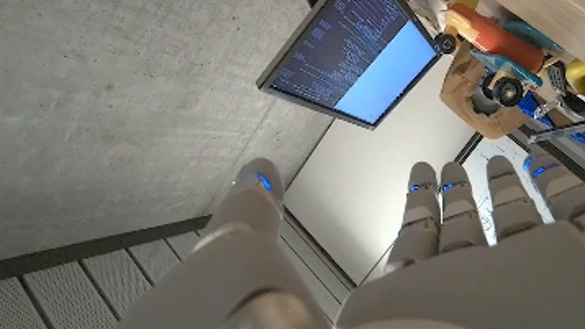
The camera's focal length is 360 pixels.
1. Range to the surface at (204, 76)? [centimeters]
approx. 163.5cm
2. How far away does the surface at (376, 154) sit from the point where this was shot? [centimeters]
approx. 249.5cm
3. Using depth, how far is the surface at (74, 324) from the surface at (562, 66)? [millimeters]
approx. 1748mm
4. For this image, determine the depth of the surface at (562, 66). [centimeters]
approx. 68.9cm
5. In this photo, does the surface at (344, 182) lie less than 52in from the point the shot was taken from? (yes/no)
no
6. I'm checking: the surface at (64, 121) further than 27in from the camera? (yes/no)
yes
